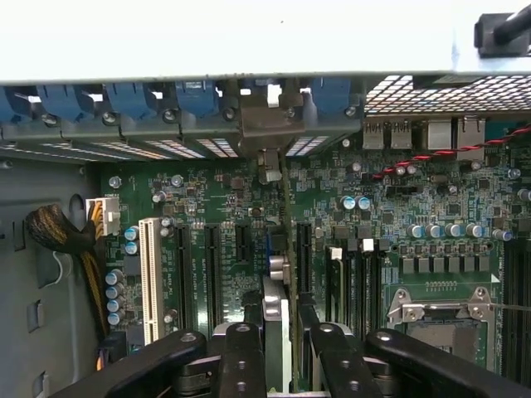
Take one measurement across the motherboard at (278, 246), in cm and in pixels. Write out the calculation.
Actual size ~ 27.3 cm
Edge pixels: (107, 237), (504, 259)
Apparent size = sqrt((504 - 107)**2 + (259 - 237)**2) = 398 px
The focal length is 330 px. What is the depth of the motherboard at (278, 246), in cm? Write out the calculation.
Distance = focal length * actual size / apparent size = 330 * 27.3 / 398 = 22.6 cm
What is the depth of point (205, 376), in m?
0.10
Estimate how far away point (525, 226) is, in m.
0.22
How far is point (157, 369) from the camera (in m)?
0.09
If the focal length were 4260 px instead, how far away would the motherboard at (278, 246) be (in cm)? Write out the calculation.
Distance = focal length * actual size / apparent size = 4260 * 27.3 / 398 = 292.2 cm
